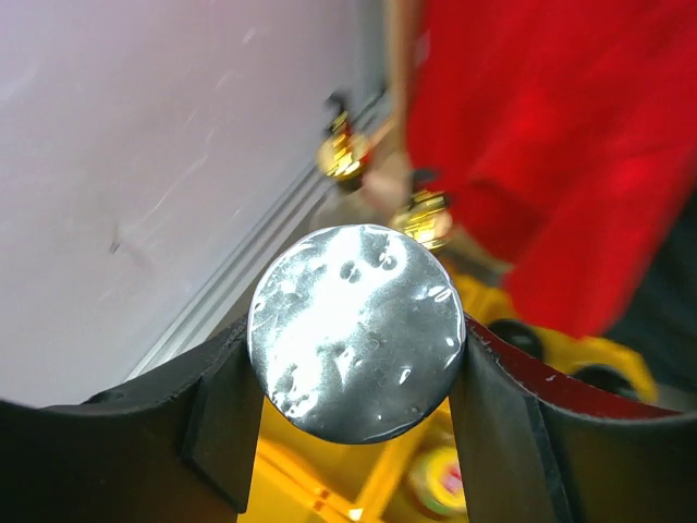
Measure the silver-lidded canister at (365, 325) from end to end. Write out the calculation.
True span: about 5.5 cm
Edges: (272, 401), (441, 265)
Apparent span = sqrt((441 - 272)^2 + (401 - 265)^2) = 217 px
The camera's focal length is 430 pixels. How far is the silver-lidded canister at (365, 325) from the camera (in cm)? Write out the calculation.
Distance = focal length * true span / apparent span = 430 * 5.5 / 217 = 10.9 cm
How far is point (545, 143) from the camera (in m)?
0.246
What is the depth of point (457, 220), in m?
0.414
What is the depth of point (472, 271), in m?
0.511
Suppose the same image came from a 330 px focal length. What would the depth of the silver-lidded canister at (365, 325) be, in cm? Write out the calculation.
Distance = focal length * true span / apparent span = 330 * 5.5 / 217 = 8.4 cm
